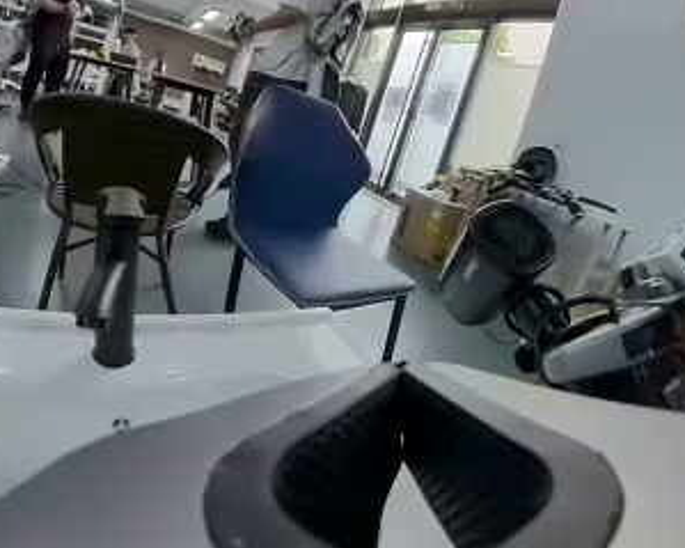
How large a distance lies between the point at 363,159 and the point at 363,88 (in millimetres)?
3518

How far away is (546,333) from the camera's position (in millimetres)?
234

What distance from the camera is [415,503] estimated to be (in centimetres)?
30.0

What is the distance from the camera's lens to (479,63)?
301.2 centimetres

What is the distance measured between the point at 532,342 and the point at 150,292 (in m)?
1.318

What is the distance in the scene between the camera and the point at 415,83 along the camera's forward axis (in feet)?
12.202

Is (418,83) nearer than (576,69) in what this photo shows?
No

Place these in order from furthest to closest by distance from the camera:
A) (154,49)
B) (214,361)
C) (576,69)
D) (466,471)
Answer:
(154,49) → (576,69) → (214,361) → (466,471)

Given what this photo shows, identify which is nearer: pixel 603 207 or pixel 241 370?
pixel 241 370

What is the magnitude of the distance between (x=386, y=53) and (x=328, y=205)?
4.127m

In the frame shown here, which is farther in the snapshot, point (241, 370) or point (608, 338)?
point (241, 370)

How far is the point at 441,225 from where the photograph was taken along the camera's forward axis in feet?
7.889

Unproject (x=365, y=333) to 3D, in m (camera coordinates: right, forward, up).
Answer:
(0.092, 1.468, -0.249)

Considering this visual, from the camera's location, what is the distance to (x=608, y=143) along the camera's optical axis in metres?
1.859

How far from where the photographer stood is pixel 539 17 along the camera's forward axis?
2.388 m

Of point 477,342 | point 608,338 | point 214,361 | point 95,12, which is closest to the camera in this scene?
point 608,338

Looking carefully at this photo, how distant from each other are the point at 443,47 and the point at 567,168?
2.405 metres

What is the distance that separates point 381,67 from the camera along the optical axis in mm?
4126

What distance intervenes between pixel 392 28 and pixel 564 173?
3.353m

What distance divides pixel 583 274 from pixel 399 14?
13.578 feet

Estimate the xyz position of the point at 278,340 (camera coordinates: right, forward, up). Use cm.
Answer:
(-8.4, 47.0, -8.9)

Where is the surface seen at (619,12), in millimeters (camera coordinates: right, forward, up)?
(2049, 1566, 1831)

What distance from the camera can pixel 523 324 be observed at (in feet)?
0.828
